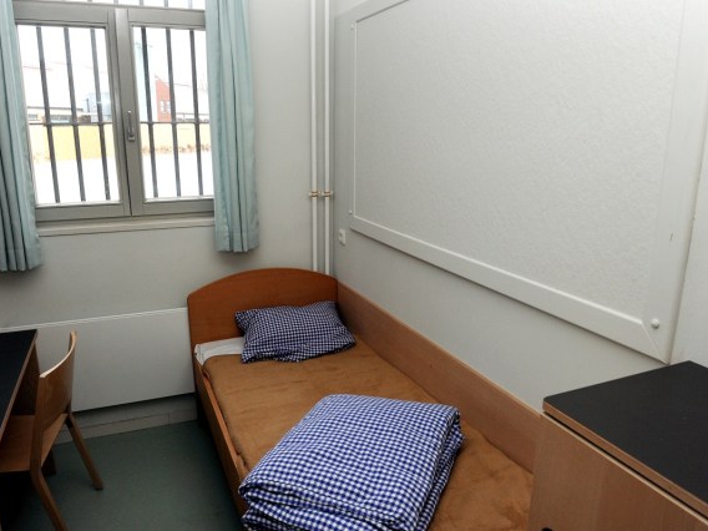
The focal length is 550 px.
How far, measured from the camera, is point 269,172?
9.93 feet

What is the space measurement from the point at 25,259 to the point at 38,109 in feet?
2.38

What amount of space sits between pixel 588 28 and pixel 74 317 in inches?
102

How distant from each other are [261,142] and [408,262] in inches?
44.7

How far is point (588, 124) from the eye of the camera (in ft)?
4.78

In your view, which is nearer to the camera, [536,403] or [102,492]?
[536,403]

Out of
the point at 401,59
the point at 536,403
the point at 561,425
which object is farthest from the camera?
the point at 401,59

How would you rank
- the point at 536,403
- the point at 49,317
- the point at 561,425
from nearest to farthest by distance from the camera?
the point at 561,425 < the point at 536,403 < the point at 49,317

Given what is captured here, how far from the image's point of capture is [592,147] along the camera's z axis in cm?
145

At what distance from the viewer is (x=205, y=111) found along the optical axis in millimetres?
2891

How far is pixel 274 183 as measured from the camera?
3050 millimetres

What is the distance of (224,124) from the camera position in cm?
276

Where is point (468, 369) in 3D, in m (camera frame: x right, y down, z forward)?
(0.42, 0.39, 2.03)

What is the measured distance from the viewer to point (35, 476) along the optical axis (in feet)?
6.46

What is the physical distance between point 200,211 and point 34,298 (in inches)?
36.0

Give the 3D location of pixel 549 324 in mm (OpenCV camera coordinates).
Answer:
(590, 179, 1657)

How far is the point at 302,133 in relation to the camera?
10.0 ft

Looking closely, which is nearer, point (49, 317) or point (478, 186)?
point (478, 186)

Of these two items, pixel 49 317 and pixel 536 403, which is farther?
pixel 49 317

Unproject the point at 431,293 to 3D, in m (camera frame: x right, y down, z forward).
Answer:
(0.32, 0.12, 2.24)

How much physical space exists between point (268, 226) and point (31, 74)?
1.34 meters

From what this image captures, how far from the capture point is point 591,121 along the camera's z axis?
4.75 ft

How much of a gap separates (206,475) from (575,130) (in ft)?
7.15
